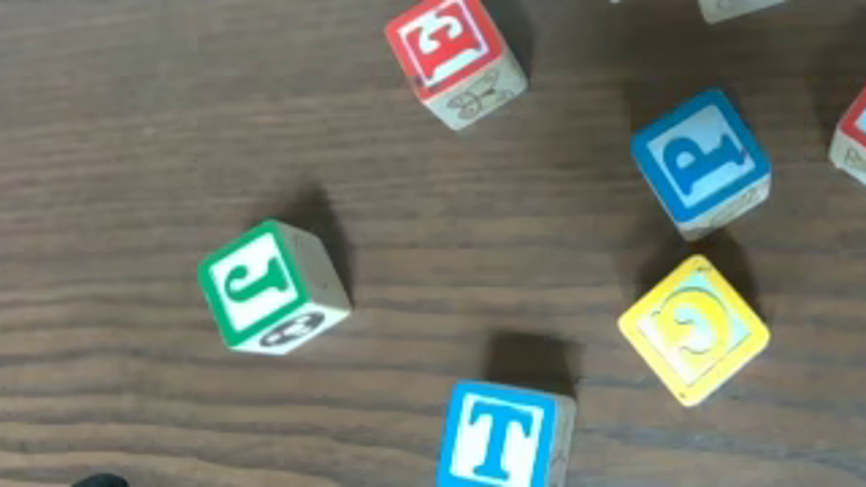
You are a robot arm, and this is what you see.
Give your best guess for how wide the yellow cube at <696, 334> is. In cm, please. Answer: 2.9 cm
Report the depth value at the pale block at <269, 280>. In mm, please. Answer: 263 mm
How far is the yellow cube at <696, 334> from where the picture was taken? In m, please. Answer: 0.233 m
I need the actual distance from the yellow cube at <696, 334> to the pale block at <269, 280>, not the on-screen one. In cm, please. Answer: 12.7 cm
